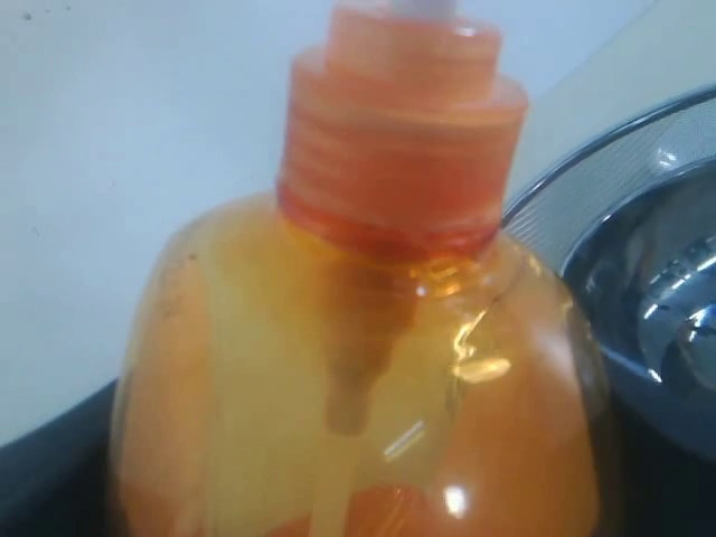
1. Tell which is farther away: the point at [153, 119] or the point at [663, 307]. Answer in a sentence.
From the camera's viewpoint, the farther of the point at [153, 119] and the point at [663, 307] is the point at [153, 119].
2. In three-dimensional space, how far apart are the point at [197, 35] and the point at [631, 139], in centimeters? Round it. Answer in a sentence.
The distance of the point at [197, 35] from the point at [631, 139] is about 27 centimeters.
3. How far back from the lens is the point at [36, 270], in centimeters? Round it. Answer in a sentence.
Relative to the camera, the point at [36, 270] sits at a depth of 36 centimeters.
4. What is the distance between the camera and the point at [631, 139], in centimeters? Round it. Answer in a sentence.
In this image, the depth of the point at [631, 139] is roughly 26 centimeters.
5. is the point at [29, 307] further away than 20 centimeters from cam
Reply YES or NO.
YES.
6. Quick one: depth of the point at [29, 45], in centimeters? Round it. Answer in a sentence.
The range from the camera to the point at [29, 45] is 33 centimeters.
7. Give me the depth of the point at [197, 35]. [centimeters] Round it. Answer in a sentence.
Along the camera's viewing axis, the point at [197, 35] is 36 centimeters out.
8. Report the point-to-point distance between the point at [153, 119] and the point at [663, 307]. [centimeters] Round it. Answer in a sentence.
The real-world distance between the point at [153, 119] and the point at [663, 307] is approximately 31 centimeters.
